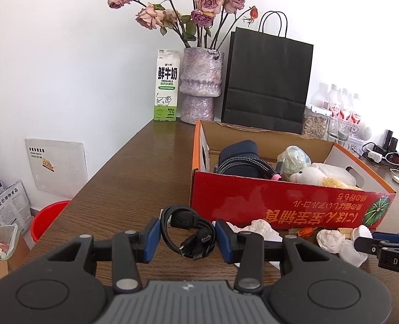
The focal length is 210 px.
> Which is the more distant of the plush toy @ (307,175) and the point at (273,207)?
The plush toy @ (307,175)
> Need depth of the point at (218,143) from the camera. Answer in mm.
432 mm
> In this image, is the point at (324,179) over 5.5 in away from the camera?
Yes
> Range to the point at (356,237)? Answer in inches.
7.7 in
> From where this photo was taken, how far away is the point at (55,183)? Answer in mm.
931 mm
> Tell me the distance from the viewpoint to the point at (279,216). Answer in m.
0.229 m
